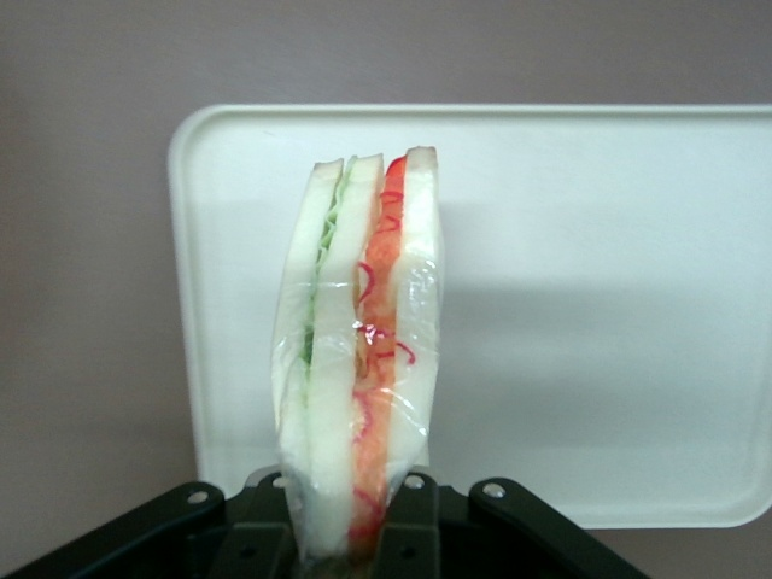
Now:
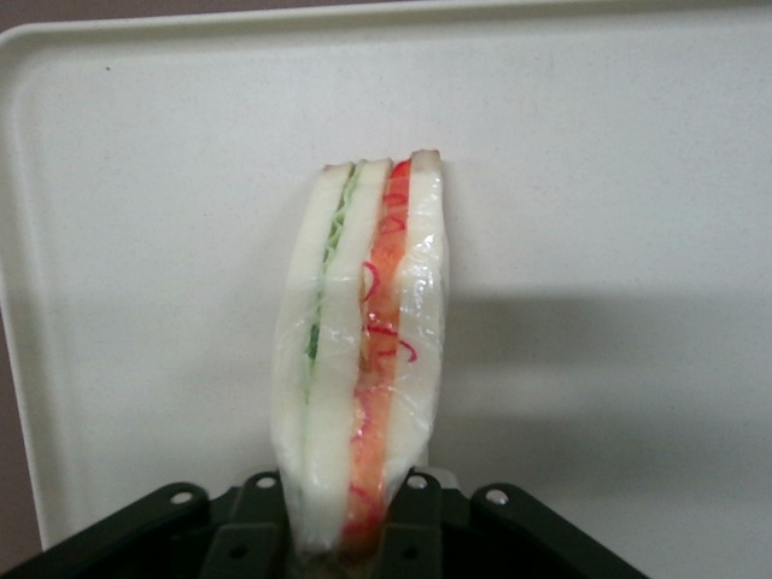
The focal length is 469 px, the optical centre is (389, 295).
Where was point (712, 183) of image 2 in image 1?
[677, 228]
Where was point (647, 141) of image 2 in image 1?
[637, 199]
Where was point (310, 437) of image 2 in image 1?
moved
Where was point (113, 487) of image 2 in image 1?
[249, 434]
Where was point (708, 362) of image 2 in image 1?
[669, 345]
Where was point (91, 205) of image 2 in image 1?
[247, 229]
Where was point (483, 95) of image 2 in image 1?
[531, 164]
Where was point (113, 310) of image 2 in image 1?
[258, 305]
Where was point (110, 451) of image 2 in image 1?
[248, 407]
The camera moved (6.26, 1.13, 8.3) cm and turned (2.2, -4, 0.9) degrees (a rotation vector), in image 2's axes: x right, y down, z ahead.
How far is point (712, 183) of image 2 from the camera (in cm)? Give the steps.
Same point in image 1: (677, 228)
Lens distortion: small
With the camera's turn undone = (677, 228) rotated by (-2.2, 4, -0.9) degrees = (722, 239)
Disparity in y = 239 − 183 = 56 px
Pixels from centre = 239 − 295 = -56 px
Depth = (focal length × move down − pixels from centre × move ahead) / disparity = (469 × 1.13 − (-56) × 8.3) / 56 = (529.97 − (-464.8)) / 56 = 994.77 / 56 = 17.8 cm
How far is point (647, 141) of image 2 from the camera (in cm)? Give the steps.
Same point in image 1: (637, 199)
Lens distortion: small
With the camera's turn undone = (637, 199) rotated by (-2.2, 4, -0.9) degrees = (677, 210)
Disparity in y = 210 − 141 = 69 px
Pixels from centre = 210 − 295 = -85 px
Depth = (focal length × move down − pixels from centre × move ahead) / disparity = (469 × 1.13 − (-85) × 8.3) / 69 = (529.97 − (-705.5)) / 69 = 1235.47 / 69 = 17.9 cm
